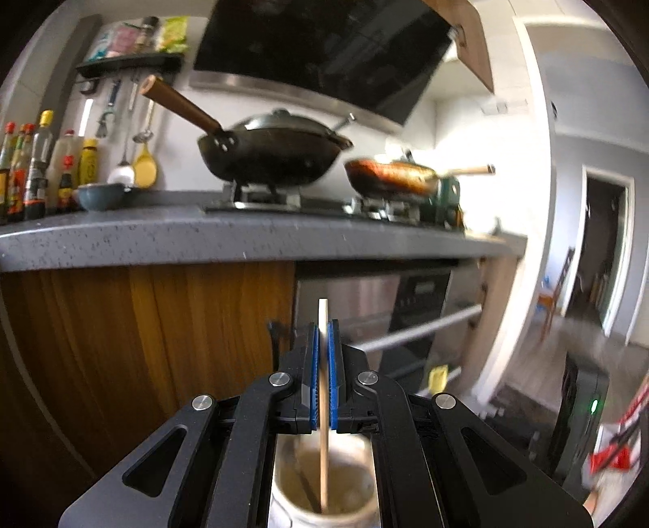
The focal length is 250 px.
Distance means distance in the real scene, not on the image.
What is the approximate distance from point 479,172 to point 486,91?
2.837 feet

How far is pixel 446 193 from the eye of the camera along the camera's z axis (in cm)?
102.7

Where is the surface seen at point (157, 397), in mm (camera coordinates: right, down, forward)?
(-246, 189, 269)

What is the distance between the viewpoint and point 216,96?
64.8 centimetres

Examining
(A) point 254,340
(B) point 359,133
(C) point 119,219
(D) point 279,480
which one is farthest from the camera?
(B) point 359,133

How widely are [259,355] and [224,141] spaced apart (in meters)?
0.39

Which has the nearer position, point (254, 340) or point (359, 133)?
point (254, 340)

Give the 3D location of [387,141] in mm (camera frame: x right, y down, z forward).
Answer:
(296, -593, 1041)

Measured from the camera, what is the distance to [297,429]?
0.06m

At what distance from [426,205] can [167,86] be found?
108.5 cm

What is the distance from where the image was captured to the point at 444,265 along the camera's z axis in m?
0.58

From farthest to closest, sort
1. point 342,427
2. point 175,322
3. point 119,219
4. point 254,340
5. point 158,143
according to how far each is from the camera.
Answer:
point 158,143 > point 254,340 > point 175,322 > point 119,219 > point 342,427

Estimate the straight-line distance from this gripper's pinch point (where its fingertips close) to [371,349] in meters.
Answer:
0.29

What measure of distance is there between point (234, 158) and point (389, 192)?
1.441 feet

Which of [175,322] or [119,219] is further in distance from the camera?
[175,322]

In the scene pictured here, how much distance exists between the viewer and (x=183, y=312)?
0.27 m

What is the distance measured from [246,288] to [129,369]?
209 millimetres

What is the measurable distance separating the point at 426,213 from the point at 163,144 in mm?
1101

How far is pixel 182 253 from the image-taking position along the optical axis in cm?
22.8

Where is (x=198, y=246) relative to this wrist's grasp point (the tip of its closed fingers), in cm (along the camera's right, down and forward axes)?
(-13.1, -5.7, 10.5)

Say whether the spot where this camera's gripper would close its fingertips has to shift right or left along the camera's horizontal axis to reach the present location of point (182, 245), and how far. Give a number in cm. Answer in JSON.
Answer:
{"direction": "left", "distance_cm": 14.5}

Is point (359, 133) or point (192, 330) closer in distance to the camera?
point (192, 330)

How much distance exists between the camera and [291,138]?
42.6 cm

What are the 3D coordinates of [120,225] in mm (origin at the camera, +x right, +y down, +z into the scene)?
(-204, -43, 185)

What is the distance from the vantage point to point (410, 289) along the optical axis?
476 mm

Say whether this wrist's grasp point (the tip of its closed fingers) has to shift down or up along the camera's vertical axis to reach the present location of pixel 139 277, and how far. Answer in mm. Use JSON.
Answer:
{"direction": "up", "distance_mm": 25}

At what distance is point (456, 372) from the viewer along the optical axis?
2.112 feet
